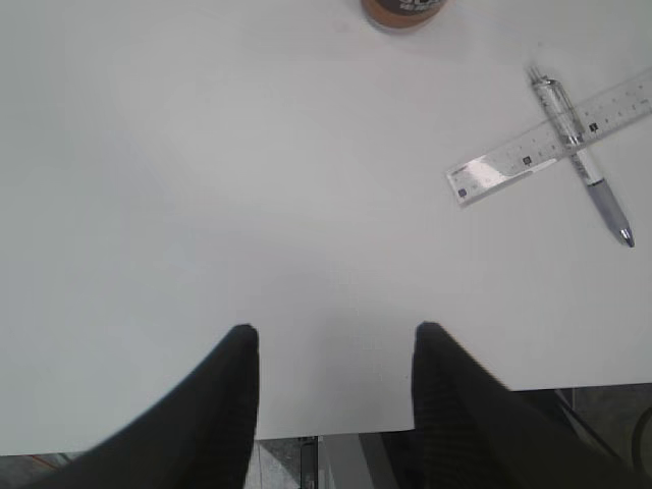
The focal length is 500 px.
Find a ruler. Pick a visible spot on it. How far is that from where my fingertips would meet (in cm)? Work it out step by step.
Where the fingertips would meet: at (336, 360), depth ≈ 12.0 cm
Ruler: at (623, 104), depth ≈ 36.0 cm
Ahead = object depth - fingertip depth = 36.0 - 12.0 = 24.0 cm
Right of the fingertips ≈ 20.9 cm
Down from the fingertips ≈ -12.0 cm
Total distance = √(ahead² + right² + down²) = √(24.0² + 20.9² + (-12.0)²) = 34.0 cm
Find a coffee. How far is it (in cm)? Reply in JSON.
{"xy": [394, 14], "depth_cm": 31.5}
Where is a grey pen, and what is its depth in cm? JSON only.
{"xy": [551, 94], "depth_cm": 35.2}
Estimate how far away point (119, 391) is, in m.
0.35
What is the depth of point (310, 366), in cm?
35.9
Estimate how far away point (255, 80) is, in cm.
34.4
